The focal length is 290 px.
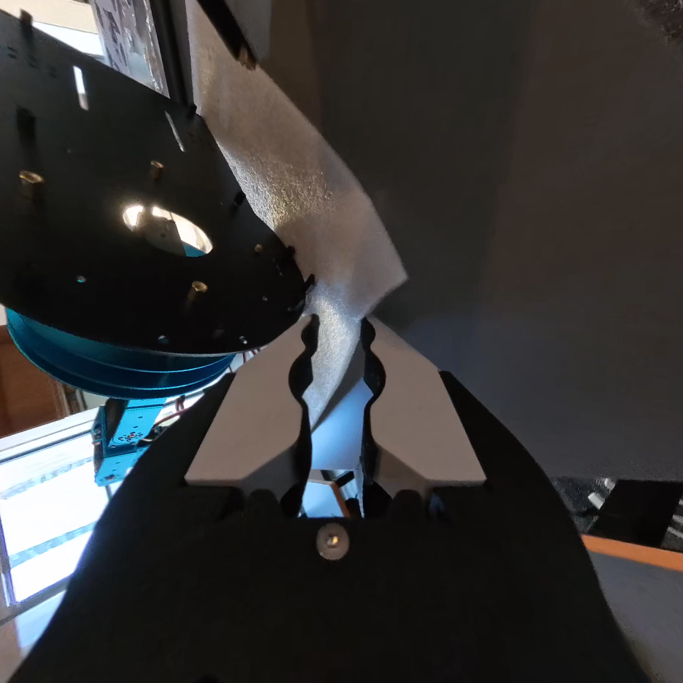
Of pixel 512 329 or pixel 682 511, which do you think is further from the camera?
pixel 682 511

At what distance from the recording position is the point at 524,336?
0.304 feet

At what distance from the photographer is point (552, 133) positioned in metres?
0.073

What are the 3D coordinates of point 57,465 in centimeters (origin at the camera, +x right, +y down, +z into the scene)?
(-266.0, 115.9, 268.7)

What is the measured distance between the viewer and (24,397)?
2500 mm

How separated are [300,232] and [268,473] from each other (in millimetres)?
156

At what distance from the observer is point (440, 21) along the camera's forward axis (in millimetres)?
86

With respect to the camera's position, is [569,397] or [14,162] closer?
[569,397]

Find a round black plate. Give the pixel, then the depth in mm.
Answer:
[129,258], 122 mm

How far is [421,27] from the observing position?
9.1 cm

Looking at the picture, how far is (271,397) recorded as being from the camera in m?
0.085

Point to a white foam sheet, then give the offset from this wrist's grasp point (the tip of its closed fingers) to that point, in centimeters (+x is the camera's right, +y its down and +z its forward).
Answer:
(295, 185), offset (-2.7, -8.0, 2.1)

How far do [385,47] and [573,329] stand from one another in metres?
0.115

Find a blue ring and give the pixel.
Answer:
(111, 373)

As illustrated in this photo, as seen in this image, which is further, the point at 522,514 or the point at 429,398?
the point at 429,398

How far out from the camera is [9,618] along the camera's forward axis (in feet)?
7.067

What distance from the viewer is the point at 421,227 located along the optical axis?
0.112 m

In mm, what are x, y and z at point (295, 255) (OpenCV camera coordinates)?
(-32, -60, 199)

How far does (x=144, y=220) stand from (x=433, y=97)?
0.471 feet

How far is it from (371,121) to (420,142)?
0.028m
